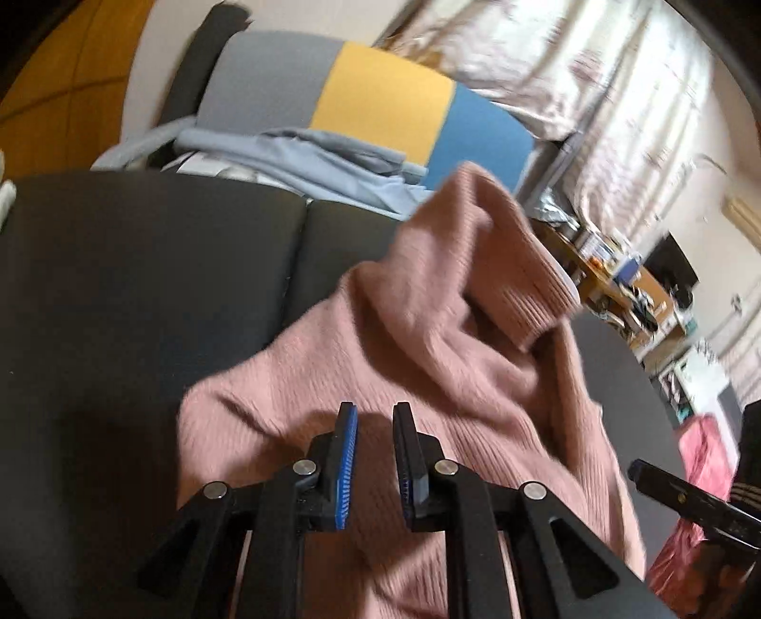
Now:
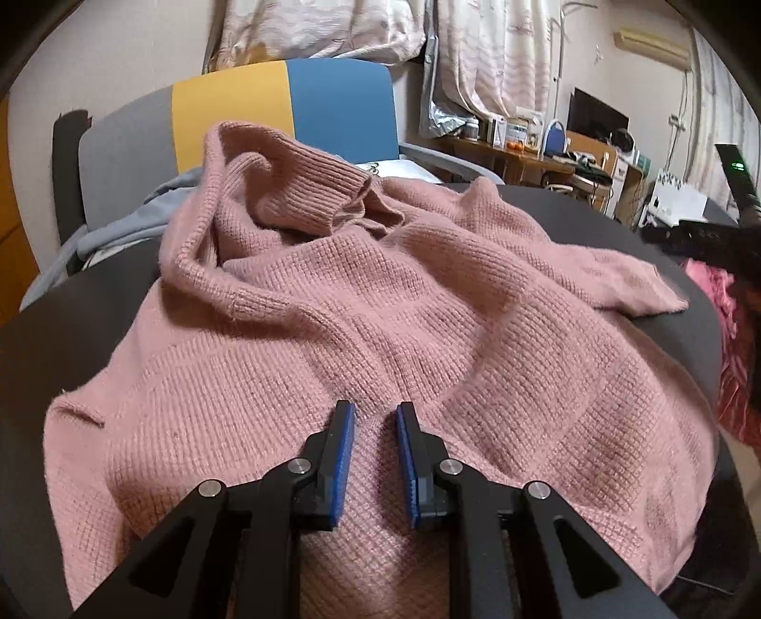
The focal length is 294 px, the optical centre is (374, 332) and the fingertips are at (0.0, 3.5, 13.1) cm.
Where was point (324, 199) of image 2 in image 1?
[535, 309]
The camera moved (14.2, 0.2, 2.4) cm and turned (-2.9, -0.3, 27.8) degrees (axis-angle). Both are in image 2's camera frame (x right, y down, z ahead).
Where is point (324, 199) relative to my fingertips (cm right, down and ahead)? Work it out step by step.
Match in image 1: (535, 309)
Lens distortion: too large to triangulate
Depth ≈ 19.1 cm
Right of the camera ≈ -3.5 cm
Down from the camera ≈ -9.4 cm
Offset = (right, down, depth) − fingertips = (-3.5, -9.4, 19.1) − (0.0, 3.5, 13.1) = (-3.5, -12.9, 6.0) cm
Between the fingers? no
